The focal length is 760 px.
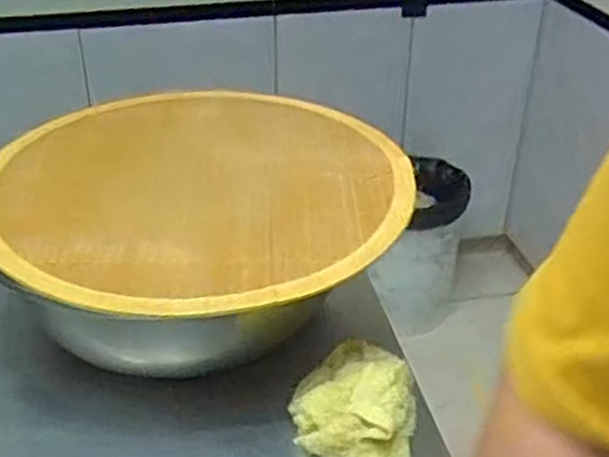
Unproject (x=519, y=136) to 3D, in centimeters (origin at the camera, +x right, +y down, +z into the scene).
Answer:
(53.2, -22.7, 191.2)

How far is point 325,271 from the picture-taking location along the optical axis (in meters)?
0.542

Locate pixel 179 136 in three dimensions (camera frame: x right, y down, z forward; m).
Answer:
(-0.119, -0.087, 0.725)

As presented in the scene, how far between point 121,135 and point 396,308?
50.08 inches

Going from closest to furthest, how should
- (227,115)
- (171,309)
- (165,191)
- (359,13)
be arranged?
(171,309)
(165,191)
(227,115)
(359,13)

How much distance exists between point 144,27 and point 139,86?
316 millimetres

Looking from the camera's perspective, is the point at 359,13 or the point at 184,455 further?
the point at 359,13

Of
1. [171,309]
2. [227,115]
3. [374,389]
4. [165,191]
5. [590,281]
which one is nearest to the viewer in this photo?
[590,281]

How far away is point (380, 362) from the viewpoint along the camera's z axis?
60.0cm

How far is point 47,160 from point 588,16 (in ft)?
4.919

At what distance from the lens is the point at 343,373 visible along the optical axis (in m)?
0.591

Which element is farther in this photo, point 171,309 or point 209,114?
point 209,114

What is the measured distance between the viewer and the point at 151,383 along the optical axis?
61.9 cm

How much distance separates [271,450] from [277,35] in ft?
4.204

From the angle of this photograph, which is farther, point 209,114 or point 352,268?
point 209,114

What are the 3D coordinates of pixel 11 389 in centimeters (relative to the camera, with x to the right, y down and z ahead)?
(-23.8, 13.1, 61.3)

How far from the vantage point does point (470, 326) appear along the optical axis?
82.18 inches

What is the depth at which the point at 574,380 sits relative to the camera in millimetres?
275

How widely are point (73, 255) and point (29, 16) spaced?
1137 millimetres

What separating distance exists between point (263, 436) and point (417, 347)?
4.923ft

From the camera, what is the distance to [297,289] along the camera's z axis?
1.740ft

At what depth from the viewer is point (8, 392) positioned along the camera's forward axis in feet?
2.010

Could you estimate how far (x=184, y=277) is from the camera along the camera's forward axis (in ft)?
1.768
